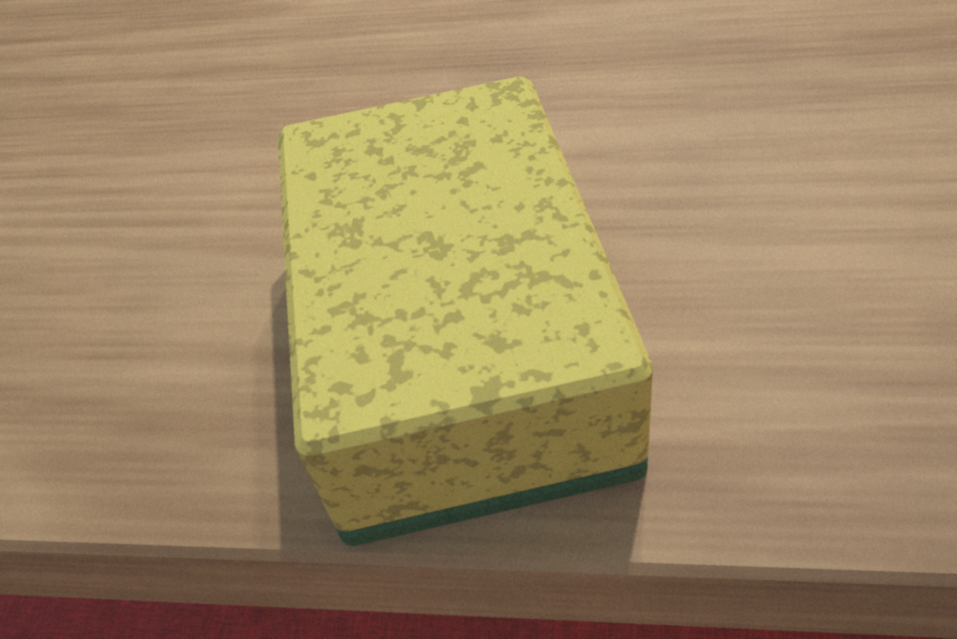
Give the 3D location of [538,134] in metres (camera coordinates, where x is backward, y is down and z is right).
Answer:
(-0.223, -0.048, 0.015)

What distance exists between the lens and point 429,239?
0.201 meters

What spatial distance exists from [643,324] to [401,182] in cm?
7.3

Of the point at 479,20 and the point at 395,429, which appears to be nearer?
the point at 395,429

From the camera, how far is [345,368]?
17.8 cm

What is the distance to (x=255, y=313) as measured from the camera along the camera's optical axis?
249 mm

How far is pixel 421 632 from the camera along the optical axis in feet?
3.062

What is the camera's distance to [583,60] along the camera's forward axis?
31.5 cm

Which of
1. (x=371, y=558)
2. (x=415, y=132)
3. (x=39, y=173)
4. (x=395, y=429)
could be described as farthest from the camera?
(x=39, y=173)

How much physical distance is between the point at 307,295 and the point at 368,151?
0.169 feet

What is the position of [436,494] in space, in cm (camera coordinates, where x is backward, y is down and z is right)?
(-18.6, 3.7, -0.9)

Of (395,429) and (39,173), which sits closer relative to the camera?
(395,429)

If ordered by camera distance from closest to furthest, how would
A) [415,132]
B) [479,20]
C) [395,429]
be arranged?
[395,429]
[415,132]
[479,20]

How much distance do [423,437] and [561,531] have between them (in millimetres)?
44

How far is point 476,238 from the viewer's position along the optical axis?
7.87 inches

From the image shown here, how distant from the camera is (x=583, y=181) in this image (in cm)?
27.1

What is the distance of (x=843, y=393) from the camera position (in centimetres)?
20.8

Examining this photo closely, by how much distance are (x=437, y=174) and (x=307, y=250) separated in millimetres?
38

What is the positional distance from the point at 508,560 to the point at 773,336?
0.090 metres

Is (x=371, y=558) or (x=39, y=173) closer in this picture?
(x=371, y=558)

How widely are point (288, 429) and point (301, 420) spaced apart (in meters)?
0.052

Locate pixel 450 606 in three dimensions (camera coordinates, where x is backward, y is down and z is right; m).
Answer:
(-0.208, 0.069, -0.007)

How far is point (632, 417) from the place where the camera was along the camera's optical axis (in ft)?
0.586
